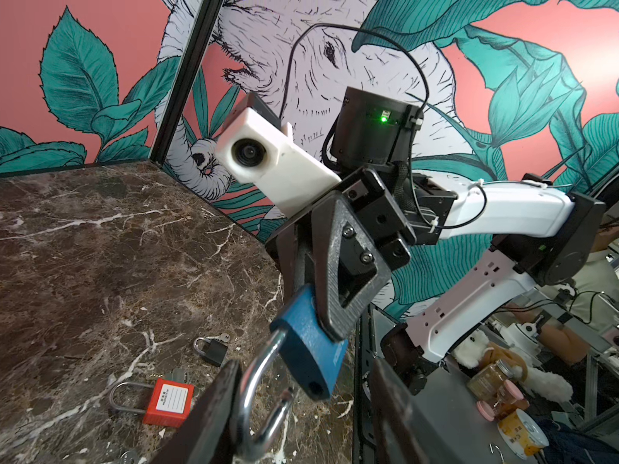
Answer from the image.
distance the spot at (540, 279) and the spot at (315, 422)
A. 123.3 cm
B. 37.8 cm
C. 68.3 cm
B

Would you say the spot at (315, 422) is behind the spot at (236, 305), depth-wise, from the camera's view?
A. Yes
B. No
B

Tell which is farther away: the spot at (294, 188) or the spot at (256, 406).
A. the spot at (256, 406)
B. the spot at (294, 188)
A

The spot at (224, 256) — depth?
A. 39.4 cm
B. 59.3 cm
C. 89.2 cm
B

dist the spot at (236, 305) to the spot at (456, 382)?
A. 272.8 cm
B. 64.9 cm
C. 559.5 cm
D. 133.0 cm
B

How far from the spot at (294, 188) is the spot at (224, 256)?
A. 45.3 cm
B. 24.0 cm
A

